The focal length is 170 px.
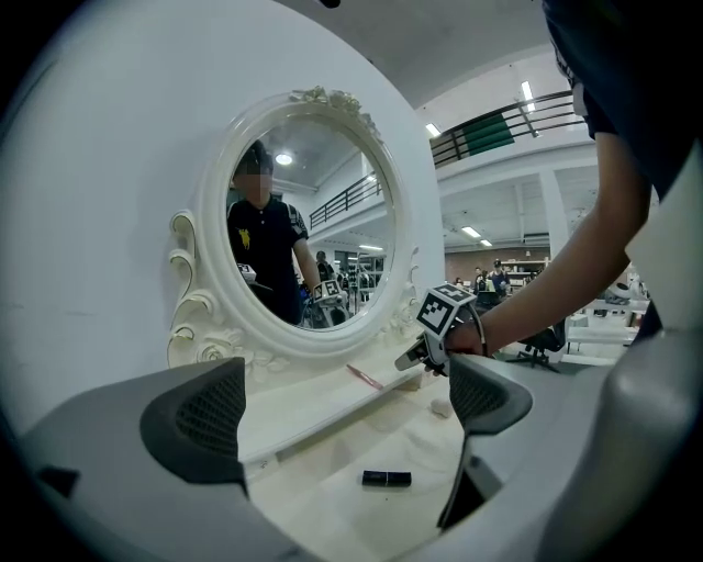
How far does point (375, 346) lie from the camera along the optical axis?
0.45m

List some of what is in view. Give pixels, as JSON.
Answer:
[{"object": "lipstick", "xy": [387, 478]}]

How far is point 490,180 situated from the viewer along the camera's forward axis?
1.79 meters

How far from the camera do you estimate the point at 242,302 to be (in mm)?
244

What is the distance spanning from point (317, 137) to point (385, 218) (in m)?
0.33

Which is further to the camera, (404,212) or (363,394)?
(404,212)

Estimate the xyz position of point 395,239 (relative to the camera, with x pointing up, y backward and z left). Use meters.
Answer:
(0.132, -0.531, -0.147)

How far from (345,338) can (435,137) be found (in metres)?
3.88

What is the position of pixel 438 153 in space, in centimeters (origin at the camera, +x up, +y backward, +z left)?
(233.3, -241.2, -160.4)

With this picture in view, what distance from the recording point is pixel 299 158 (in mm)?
361

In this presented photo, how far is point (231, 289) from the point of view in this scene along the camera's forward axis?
0.23m

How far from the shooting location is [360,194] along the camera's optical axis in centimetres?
48.7

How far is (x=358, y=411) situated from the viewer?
33.8 centimetres

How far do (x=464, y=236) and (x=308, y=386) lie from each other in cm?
536.1

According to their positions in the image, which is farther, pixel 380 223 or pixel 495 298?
pixel 495 298

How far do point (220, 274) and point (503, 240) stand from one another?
659.0cm

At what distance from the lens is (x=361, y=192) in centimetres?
48.7

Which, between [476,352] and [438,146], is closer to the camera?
[476,352]
